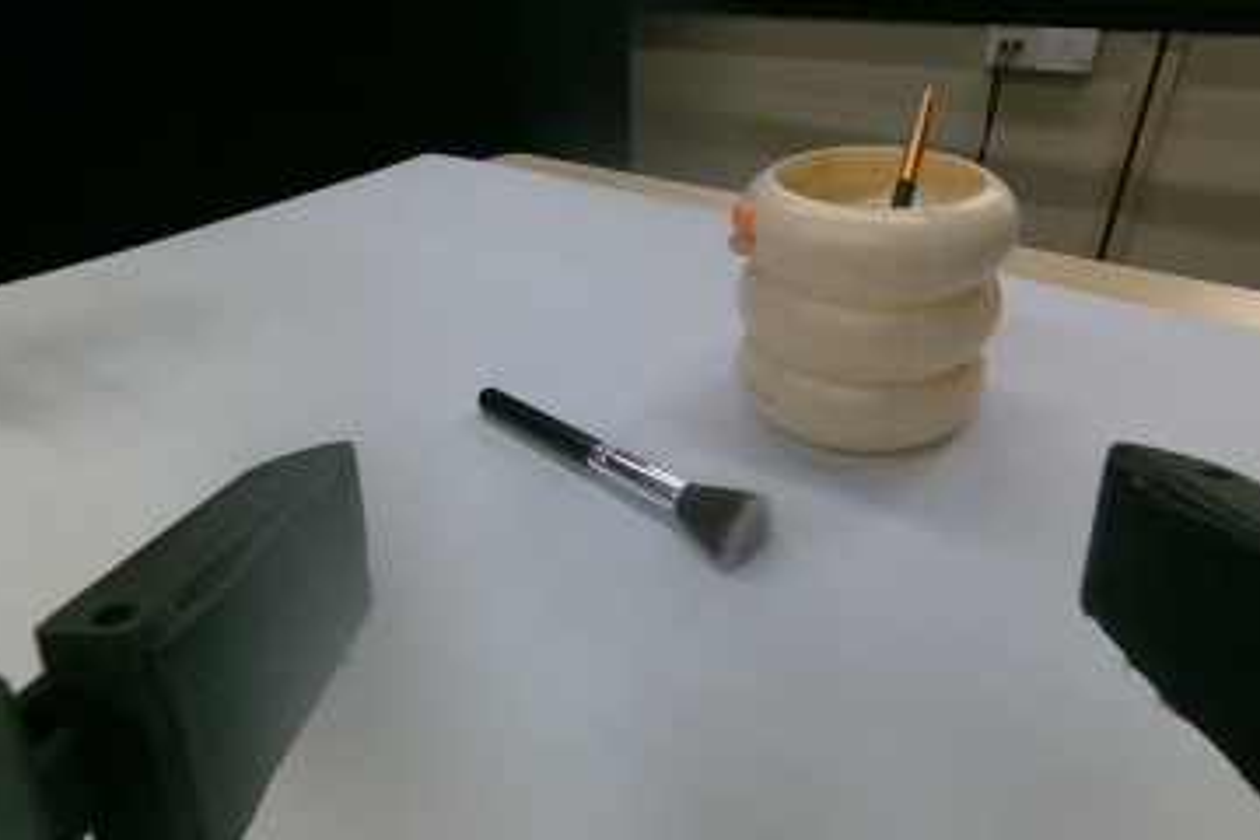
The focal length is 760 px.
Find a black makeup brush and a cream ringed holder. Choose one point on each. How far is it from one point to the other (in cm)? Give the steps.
Black makeup brush: at (624, 474), depth: about 28.6 cm
Cream ringed holder: at (873, 299), depth: about 26.1 cm
Difference across the image: about 10.6 cm
Depth difference = 28.6 - 26.1 = 2.5 cm
Distance = sqrt(difference across the image^2 + depth difference^2) = sqrt(10.6^2 + 2.5^2) = 10.9 cm
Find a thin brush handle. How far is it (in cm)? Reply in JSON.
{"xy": [911, 145], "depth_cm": 30.7}
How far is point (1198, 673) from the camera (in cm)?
6.8
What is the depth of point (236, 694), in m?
0.066
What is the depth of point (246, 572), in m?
0.068
